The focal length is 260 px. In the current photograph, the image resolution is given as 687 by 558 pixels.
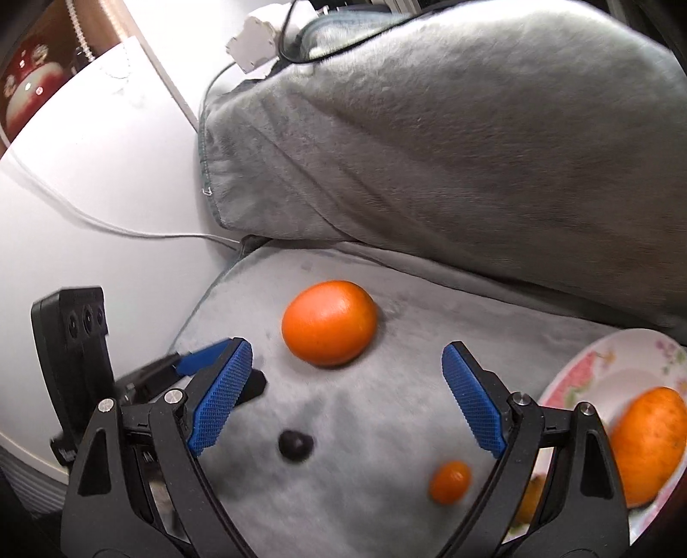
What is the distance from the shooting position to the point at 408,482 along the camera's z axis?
12.8 cm

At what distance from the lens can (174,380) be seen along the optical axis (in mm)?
167

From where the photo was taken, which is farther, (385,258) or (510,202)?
(385,258)

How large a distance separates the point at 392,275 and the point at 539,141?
0.586 ft

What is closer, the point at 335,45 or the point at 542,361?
the point at 335,45

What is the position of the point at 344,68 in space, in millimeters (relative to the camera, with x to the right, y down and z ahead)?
(-1, -112, 115)

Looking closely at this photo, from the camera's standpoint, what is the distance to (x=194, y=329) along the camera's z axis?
31.4 cm

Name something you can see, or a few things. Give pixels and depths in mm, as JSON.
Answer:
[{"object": "small orange fruit", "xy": [450, 482], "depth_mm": 106}]

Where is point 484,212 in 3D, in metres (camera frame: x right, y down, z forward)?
(0.080, -0.034, 0.135)

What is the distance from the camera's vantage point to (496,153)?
102 millimetres

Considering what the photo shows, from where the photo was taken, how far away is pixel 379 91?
0.366ft

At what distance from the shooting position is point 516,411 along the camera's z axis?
0.061 meters

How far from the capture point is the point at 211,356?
19.2 centimetres

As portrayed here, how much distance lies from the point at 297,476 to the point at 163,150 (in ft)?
1.268

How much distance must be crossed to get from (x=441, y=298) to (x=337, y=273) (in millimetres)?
112

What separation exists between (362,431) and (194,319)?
283 millimetres

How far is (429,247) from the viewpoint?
0.687 ft

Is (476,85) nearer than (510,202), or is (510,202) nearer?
(476,85)
